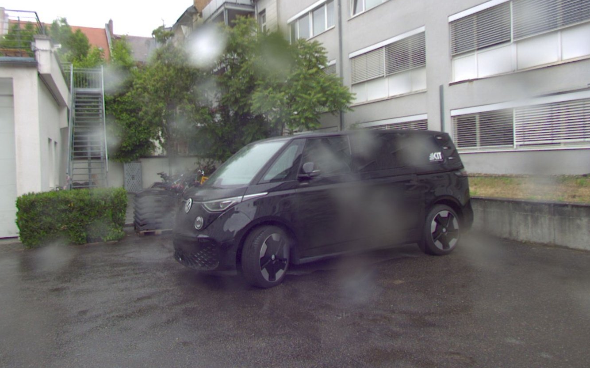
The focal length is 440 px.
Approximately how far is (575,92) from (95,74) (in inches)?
748

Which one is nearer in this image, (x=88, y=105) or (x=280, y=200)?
(x=280, y=200)

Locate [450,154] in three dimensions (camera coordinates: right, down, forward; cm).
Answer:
(232, -44, 699)

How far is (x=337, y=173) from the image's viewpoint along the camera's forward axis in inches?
226

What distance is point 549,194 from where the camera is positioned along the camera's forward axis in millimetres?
8092

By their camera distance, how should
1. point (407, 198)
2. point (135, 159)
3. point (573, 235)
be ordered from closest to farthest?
point (407, 198) → point (573, 235) → point (135, 159)

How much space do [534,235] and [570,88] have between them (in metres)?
6.56

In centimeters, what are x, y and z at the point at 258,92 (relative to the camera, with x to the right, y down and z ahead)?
(-144, -348, 1704)

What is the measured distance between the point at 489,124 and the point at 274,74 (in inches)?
328

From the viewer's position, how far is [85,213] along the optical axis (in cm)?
812

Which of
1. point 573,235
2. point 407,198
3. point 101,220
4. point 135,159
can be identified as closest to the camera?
point 407,198

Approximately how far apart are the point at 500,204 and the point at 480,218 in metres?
0.40

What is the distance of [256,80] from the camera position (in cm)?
1750

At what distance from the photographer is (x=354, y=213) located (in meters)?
5.92

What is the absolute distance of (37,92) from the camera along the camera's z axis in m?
9.34

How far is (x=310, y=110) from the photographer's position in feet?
52.1

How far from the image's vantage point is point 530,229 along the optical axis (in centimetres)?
763

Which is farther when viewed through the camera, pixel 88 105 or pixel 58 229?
pixel 88 105

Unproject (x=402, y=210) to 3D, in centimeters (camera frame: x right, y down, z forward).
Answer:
(144, 35, 630)

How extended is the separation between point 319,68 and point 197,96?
17.7ft

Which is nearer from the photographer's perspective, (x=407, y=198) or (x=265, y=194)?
(x=265, y=194)

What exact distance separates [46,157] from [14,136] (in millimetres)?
958

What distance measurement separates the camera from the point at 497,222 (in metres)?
8.09
